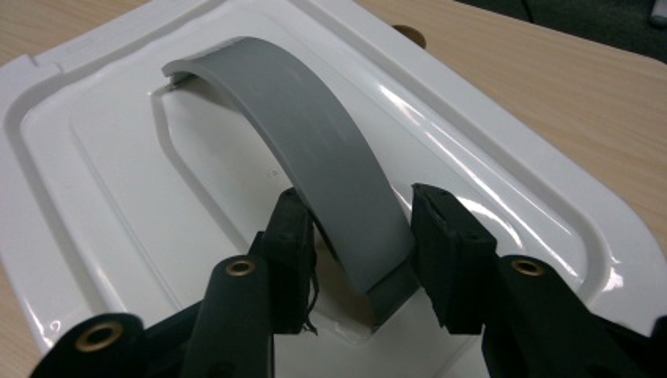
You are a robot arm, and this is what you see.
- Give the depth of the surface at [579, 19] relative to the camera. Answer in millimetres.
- 1236mm
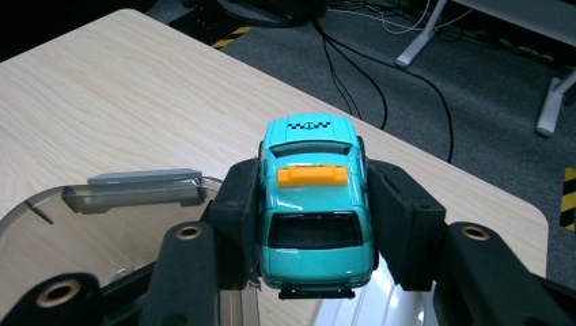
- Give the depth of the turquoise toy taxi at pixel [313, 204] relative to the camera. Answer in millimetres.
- 87mm
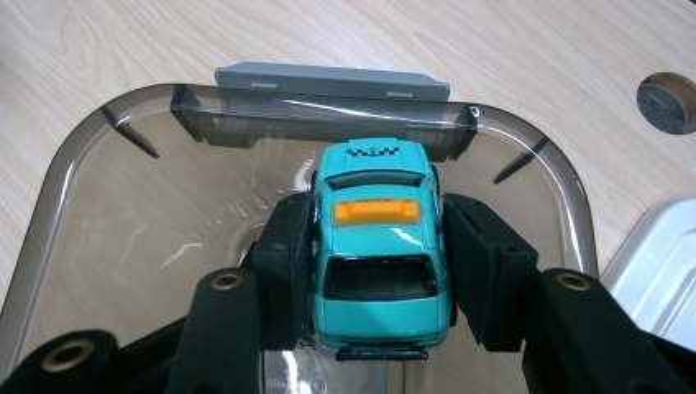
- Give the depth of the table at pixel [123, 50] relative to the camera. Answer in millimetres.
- 268mm
